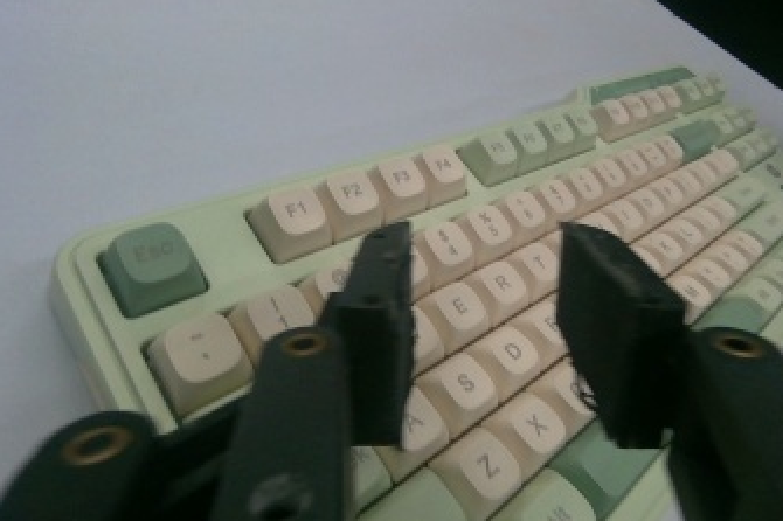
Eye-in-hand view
- If you subtract the horizontal image position of the green Esc key located at <153, 262> from that of the letter keys located at <489, 316>, measured from the left edge, is the result positive? Format: JSON
- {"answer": "yes"}
- Seen from the camera, in which direction would pushing the green Esc key located at <153, 262> sideways never bring it nearer to the letter keys located at <489, 316>: left or right? Format: JSON
- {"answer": "left"}
